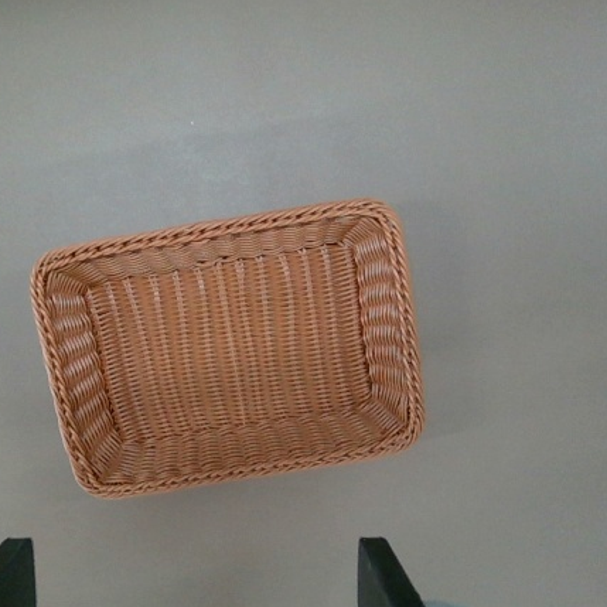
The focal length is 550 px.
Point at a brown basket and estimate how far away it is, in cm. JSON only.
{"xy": [242, 347], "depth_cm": 56.4}
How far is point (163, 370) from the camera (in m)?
0.566
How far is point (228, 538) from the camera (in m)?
0.601
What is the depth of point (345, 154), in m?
0.539
